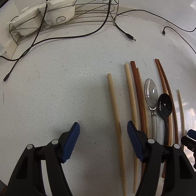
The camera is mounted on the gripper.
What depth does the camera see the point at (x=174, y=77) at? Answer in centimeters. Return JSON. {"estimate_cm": 15.5}
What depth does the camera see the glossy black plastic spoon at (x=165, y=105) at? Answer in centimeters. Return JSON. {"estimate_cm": 12.3}
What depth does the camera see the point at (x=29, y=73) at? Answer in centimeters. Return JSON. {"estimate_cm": 14.7}
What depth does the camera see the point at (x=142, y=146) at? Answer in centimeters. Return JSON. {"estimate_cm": 6.6}
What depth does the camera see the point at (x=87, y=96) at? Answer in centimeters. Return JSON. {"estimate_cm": 13.8}
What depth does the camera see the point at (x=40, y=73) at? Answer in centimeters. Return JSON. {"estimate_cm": 14.7}
